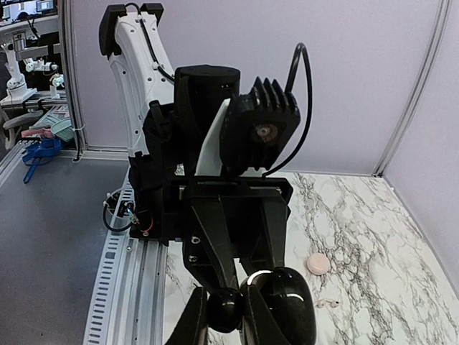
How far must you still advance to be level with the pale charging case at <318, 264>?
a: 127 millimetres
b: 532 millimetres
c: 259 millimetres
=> c
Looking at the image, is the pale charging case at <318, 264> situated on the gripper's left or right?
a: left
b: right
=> b
